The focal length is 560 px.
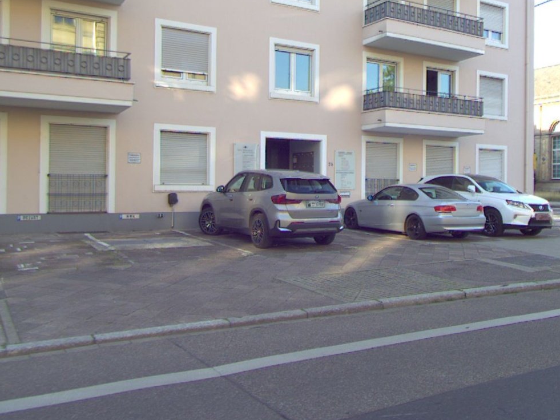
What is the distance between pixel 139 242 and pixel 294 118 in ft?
23.7

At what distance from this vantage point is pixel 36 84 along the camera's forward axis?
1224 cm

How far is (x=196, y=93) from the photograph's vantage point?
50.3 ft

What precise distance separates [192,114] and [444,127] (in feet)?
28.6

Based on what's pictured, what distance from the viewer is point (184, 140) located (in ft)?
50.2

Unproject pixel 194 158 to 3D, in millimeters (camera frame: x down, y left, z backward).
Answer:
(-1354, 2346, -15486)

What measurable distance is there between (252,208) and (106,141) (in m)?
4.60

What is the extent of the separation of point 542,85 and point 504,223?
50539mm

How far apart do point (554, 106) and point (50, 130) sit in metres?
54.0

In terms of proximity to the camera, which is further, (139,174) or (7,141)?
(139,174)

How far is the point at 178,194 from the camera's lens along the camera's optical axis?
15.2 metres

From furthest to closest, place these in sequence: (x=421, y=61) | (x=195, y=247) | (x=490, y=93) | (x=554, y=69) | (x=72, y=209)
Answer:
(x=554, y=69)
(x=490, y=93)
(x=421, y=61)
(x=72, y=209)
(x=195, y=247)

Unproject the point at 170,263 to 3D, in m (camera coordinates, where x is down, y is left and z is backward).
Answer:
(0.85, 1.81, -9.42)

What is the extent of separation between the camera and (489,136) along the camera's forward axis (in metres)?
21.2

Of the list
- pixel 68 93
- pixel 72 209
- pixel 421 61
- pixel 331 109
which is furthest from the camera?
pixel 421 61

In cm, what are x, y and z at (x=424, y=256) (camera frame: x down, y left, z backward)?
(85, -277, -1071)

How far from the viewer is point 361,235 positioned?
44.2 feet

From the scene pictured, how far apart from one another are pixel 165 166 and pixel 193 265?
6368mm

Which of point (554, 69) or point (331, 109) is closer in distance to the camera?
point (331, 109)

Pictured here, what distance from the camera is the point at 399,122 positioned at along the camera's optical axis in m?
17.4

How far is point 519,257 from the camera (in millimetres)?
10932

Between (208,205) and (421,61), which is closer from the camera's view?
(208,205)

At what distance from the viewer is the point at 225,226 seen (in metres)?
14.8
